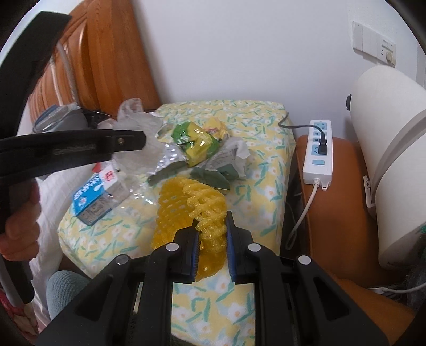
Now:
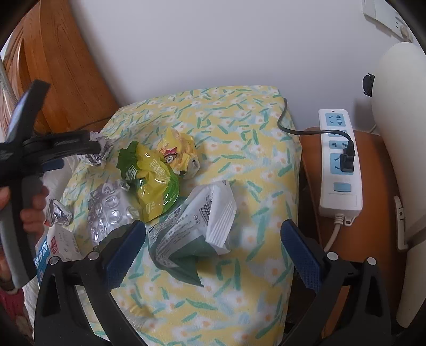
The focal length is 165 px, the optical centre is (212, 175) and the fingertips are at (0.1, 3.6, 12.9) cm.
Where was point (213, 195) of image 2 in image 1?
[239, 145]
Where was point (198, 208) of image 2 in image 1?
[231, 148]
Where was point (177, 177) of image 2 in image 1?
[217, 141]
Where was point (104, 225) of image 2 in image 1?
[164, 160]
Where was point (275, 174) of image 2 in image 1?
[273, 148]
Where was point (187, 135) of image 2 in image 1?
[223, 122]
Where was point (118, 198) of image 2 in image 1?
[175, 149]
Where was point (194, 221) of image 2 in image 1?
[229, 153]
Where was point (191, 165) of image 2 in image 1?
[225, 136]
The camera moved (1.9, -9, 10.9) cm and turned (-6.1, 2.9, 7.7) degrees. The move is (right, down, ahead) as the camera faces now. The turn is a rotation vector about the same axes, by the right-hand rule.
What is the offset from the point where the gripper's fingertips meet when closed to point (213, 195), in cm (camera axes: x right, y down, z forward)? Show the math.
Same point in image 1: (239, 145)
Lens distortion: small
Corrected for the turn = (239, 145) rotated by (6.1, -2.9, -7.7) degrees = (226, 124)
Parallax in y = 124 - 195 = -71 px
Pixels from centre = 124 - 175 = -51 px
Depth = (focal length * move down - pixels from centre * move ahead) / parallax = (165 * (-9) - (-51) * 10.9) / (-71) = (-1485 - (-555.9)) / (-71) = -929.1 / (-71) = 13.1 cm
Right of the camera = (x - centre x) * depth / focal length = (213 - 212) * 13.1 / 165 = 0.1 cm
Down from the camera = (y - centre y) * depth / focal length = (195 - 175) * 13.1 / 165 = 1.6 cm
Offset = (right, down, depth) - fingertips = (0.1, 1.6, 13.1) - (0.1, 3.6, 12.9) = (0.0, -2.0, 0.2) cm
Between the fingers? no
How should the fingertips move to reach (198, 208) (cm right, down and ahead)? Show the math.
Same point in image 1: (231, 148)
Lens distortion: small
Corrected for the turn = (231, 148) rotated by (6.1, -2.9, -7.7) degrees = (218, 128)
Parallax in y = 128 - 208 = -80 px
Pixels from centre = 128 - 175 = -47 px
Depth = (focal length * move down - pixels from centre * move ahead) / parallax = (165 * (-9) - (-47) * 10.9) / (-80) = (-1485 - (-512.3)) / (-80) = -972.7 / (-80) = 12.2 cm
Right of the camera = (x - centre x) * depth / focal length = (198 - 212) * 12.2 / 165 = -1.0 cm
Down from the camera = (y - centre y) * depth / focal length = (208 - 175) * 12.2 / 165 = 2.4 cm
Offset = (right, down, depth) - fingertips = (-1.0, 2.4, 12.2) - (0.1, 3.6, 12.9) = (-1.1, -1.2, -0.7) cm
Between the fingers? maybe
